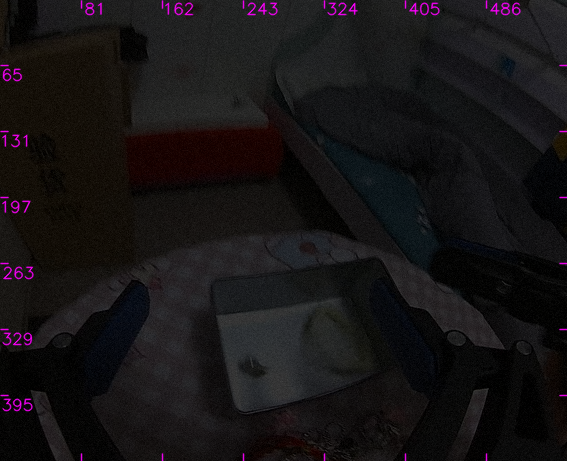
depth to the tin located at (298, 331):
238 mm.
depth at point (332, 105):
1218 mm.
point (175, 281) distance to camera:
246 mm.
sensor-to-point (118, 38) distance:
617 mm.
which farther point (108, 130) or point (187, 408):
Point (108, 130).
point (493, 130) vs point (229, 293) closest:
Point (229, 293).
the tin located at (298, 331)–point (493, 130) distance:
1839 mm.
